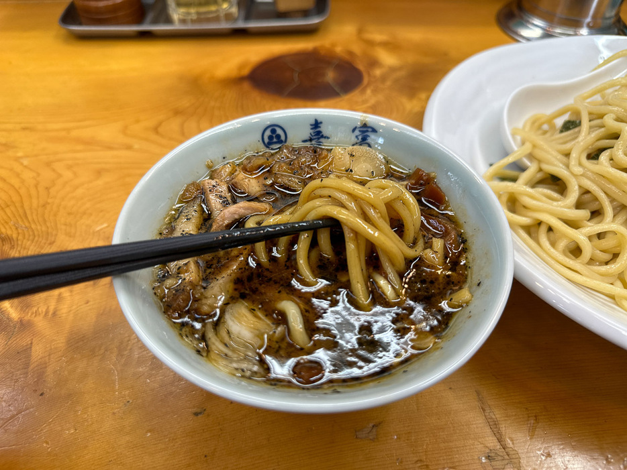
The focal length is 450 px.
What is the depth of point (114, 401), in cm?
19.5
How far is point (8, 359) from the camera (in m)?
0.208
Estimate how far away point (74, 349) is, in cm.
21.2
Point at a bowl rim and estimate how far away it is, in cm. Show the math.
Location: (303, 397)
Edge pixels: (117, 296), (512, 271)
Span in pixels = sqrt((512 - 117)^2 + (296 - 271)^2) = 396 px
True span ≈ 13.5 cm
Depth = focal length * true span / span in pixels = 450 * 13.5 / 396 = 15.3 cm
